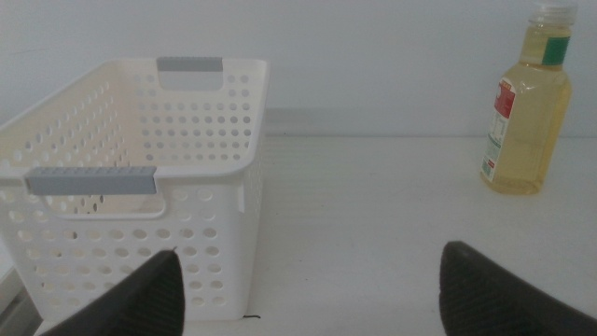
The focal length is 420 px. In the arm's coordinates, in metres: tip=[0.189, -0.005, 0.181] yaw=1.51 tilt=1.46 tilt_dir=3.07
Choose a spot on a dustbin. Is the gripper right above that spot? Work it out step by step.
Dustbin: pixel (141, 177)
Spot straight below the gripper: below the picture
Error right in the picture ~ -0.091 m
Error up in the picture ~ 0.119 m
Picture right, in the arm's axes = (cos(yaw), sin(yaw)) = (cos(1.51), sin(1.51)) = (0.061, 0.998)
Picture up, in the arm's axes = (-sin(yaw), cos(yaw)) = (-0.998, 0.061)
Move = error right * picture right + error up * picture up = -0.091 * (0.061, 0.998) + 0.119 * (-0.998, 0.061) = (-0.124, -0.084) m
New position = tip + move = (0.189, -0.005) + (-0.124, -0.084) = (0.065, -0.089) m
Length of the move = sqrt((-0.124)**2 + (-0.084)**2) = 0.150 m
Lined up (within 0.02 m)? 0.150 >= 0.02, so no
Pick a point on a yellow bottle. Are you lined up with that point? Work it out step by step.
Yellow bottle: pixel (527, 112)
Spot straight below the gripper: below the picture
Error right in the picture ~ 0.235 m
Error up in the picture ~ 0.314 m
Picture right, in the arm's axes = (cos(yaw), sin(yaw)) = (cos(1.51), sin(1.51)) = (0.061, 0.998)
Picture up, in the arm's axes = (-sin(yaw), cos(yaw)) = (-0.998, 0.061)
Move = error right * picture right + error up * picture up = 0.235 * (0.061, 0.998) + 0.314 * (-0.998, 0.061) = (-0.299, 0.254) m
New position = tip + move = (0.189, -0.005) + (-0.299, 0.254) = (-0.110, 0.249) m
Length of the move = sqrt((-0.299)**2 + 0.254**2) = 0.392 m
Lined up (within 0.02 m)? 0.392 >= 0.02, so no
